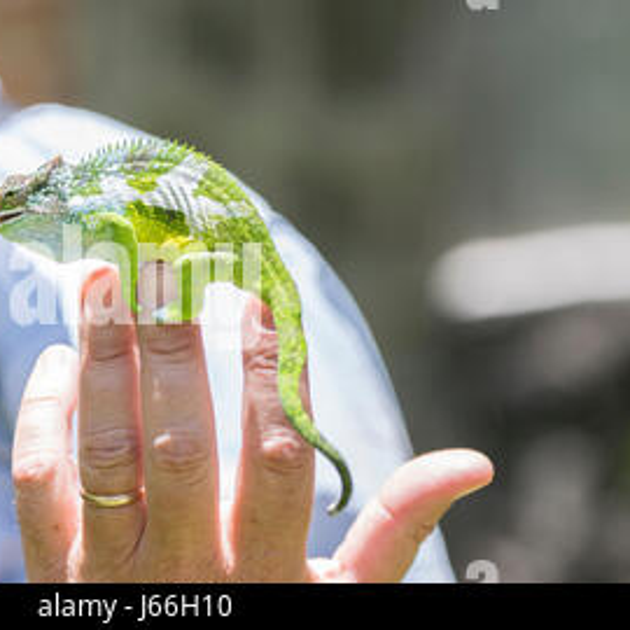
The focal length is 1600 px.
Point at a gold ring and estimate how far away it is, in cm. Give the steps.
Location: (113, 498)
Edge pixels: (82, 498), (141, 498)
Size in the image = 141 - 82 = 59 px
True size ≈ 2.1 cm
Depth = focal length × true size / size in the image = 1600 × 2.1 / 59 = 56.9 cm
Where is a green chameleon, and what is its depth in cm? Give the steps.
Location: (169, 232)
Edge pixels: (43, 166), (351, 484)
Size in the image = √((351 - 43)² + (484 - 166)²) = 443 px
True size ≈ 15.0 cm
Depth = focal length × true size / size in the image = 1600 × 15.0 / 443 = 54.2 cm
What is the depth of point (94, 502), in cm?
58.6
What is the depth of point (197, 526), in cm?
58.2
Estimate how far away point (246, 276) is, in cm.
54.1
